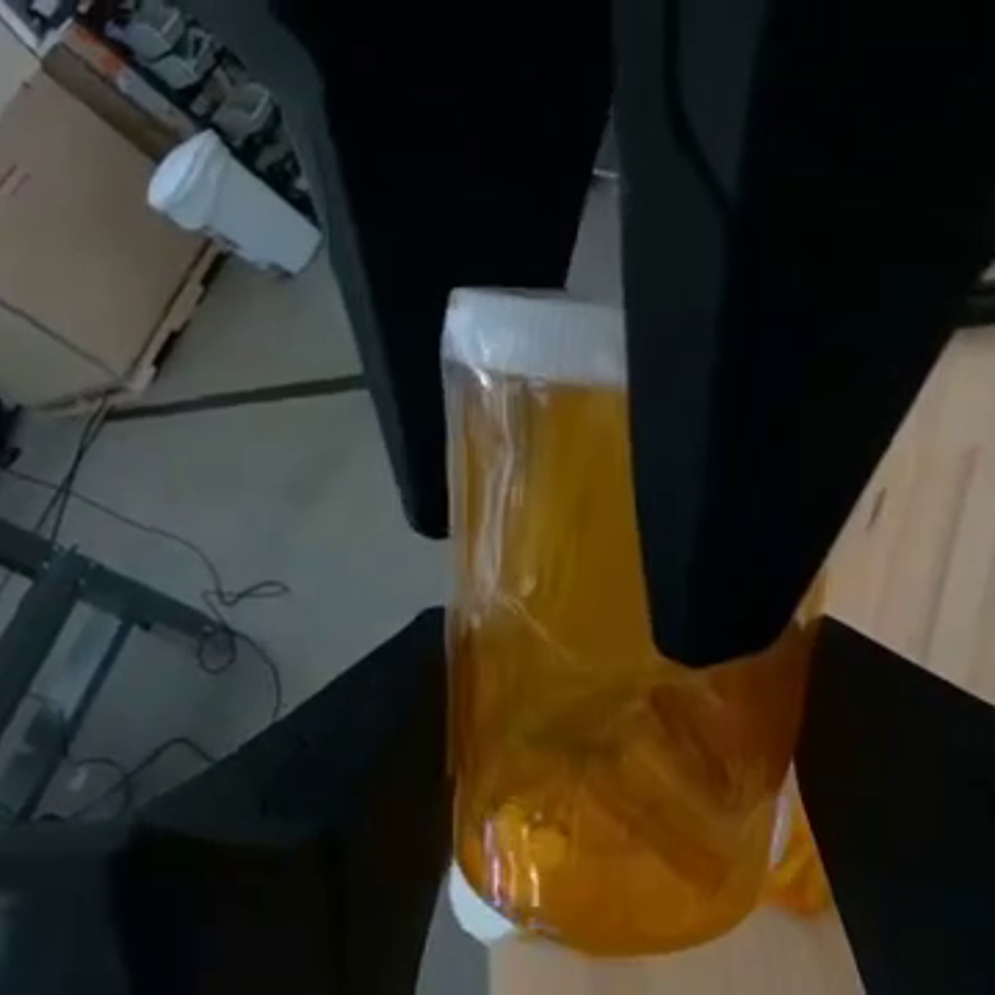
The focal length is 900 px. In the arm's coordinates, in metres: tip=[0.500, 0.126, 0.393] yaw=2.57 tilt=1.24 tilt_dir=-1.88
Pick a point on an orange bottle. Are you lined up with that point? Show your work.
Orange bottle: pixel (548, 664)
Going straight down, the gripper lands at: (635, 661)
Offset right in the picture ≈ 0.003 m
Offset up in the picture ≈ -0.014 m
Picture right, in the arm's axes = (cos(yaw), sin(yaw)) = (cos(2.57), sin(2.57)) = (-0.841, 0.541)
Picture up, in the arm's axes = (-sin(yaw), cos(yaw)) = (-0.541, -0.841)
Move = offset right * picture right + offset up * picture up = 0.003 * (-0.841, 0.541) + (-0.014) * (-0.541, -0.841) = (0.005, 0.013) m
New position = tip + move = (0.500, 0.126) + (0.005, 0.013) = (0.505, 0.139) m
Distance to move = sqrt(0.005^2 + 0.013^2) = 0.014 m
Lined up (within 0.02 m)? 0.014 < 0.02, so yes
